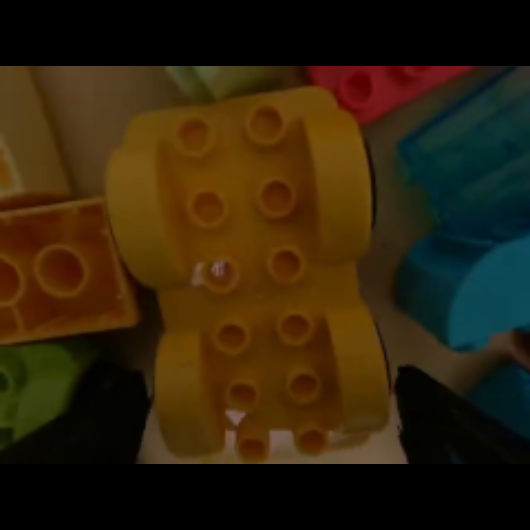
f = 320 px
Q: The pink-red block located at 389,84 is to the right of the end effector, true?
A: yes
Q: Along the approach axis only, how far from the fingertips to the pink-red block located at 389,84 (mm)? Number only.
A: 25
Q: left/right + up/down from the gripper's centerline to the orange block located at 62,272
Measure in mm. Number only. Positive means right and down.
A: [-53, -36]
